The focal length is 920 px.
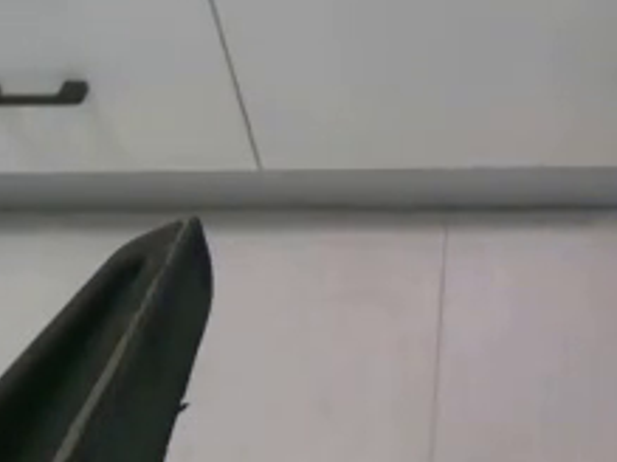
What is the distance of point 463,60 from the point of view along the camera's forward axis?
0.757 meters

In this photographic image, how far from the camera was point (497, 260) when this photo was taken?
2.941ft

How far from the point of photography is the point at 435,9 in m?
0.728

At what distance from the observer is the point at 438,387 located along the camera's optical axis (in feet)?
2.652

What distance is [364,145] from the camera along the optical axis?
845mm

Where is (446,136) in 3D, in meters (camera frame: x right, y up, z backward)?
(0.125, 0.084, -0.823)

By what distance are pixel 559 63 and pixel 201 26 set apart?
0.952 feet

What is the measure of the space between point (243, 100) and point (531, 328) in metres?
0.328

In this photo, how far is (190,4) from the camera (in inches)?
30.05

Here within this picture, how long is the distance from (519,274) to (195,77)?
348 mm

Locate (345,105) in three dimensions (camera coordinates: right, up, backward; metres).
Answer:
(0.035, 0.107, -0.815)

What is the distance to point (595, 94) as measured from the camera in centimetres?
76.2

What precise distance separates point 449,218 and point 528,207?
3.27 inches

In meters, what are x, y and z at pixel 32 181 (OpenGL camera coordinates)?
(-0.270, 0.047, -1.000)

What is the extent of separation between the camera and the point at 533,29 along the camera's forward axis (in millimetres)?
725

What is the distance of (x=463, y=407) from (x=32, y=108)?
1.521ft

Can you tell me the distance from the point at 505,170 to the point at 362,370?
248mm

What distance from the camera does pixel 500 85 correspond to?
77.1 cm
